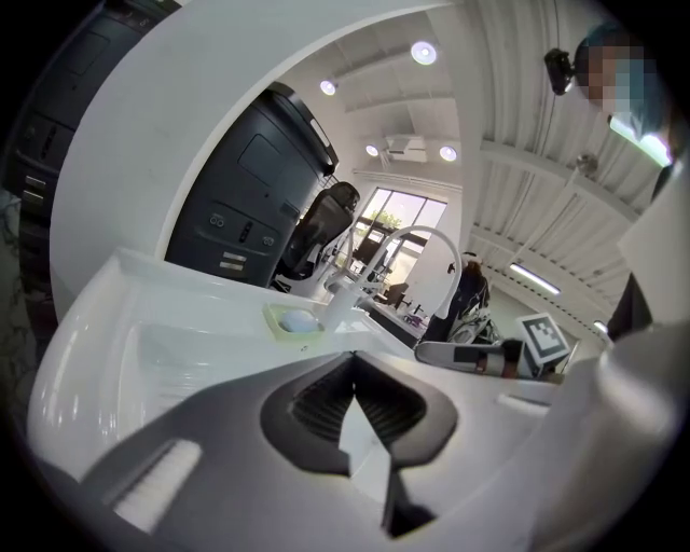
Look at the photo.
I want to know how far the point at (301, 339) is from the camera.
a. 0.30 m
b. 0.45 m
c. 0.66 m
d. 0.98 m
a. 0.30 m
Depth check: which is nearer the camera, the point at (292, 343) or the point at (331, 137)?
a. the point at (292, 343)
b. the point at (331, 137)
a. the point at (292, 343)
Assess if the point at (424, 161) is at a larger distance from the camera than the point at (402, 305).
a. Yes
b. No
a. Yes
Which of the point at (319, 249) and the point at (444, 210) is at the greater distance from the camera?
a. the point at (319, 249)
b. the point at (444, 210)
b. the point at (444, 210)
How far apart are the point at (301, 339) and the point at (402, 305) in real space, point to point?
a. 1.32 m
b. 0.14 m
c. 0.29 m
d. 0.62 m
a. 1.32 m
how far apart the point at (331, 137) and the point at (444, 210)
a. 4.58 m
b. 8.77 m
a. 4.58 m
